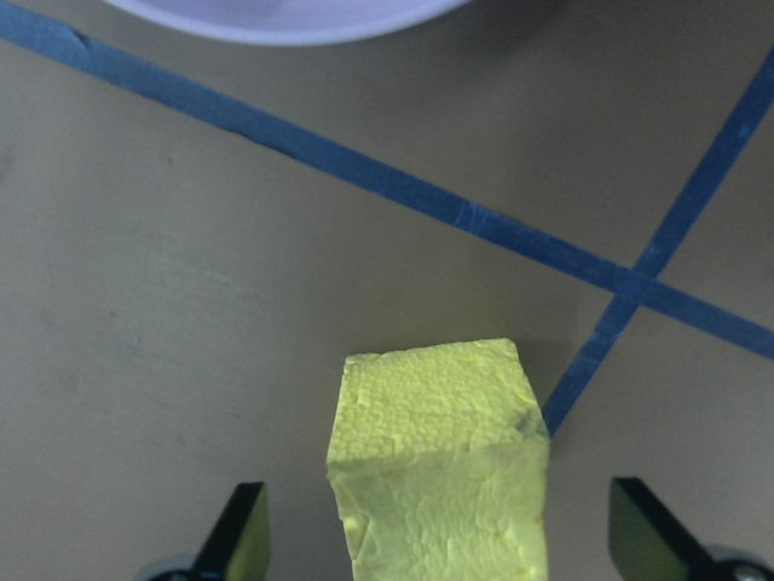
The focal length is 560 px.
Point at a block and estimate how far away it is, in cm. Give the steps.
Location: (435, 466)
Edges: (328, 459), (548, 459)
Apparent span = 548 - 328 = 220 px
Real span: about 5.8 cm
Depth = focal length * real span / apparent span = 560 * 5.8 / 220 = 14.8 cm
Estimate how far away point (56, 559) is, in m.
0.24
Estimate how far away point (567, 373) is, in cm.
20.4
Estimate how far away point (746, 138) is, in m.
0.17
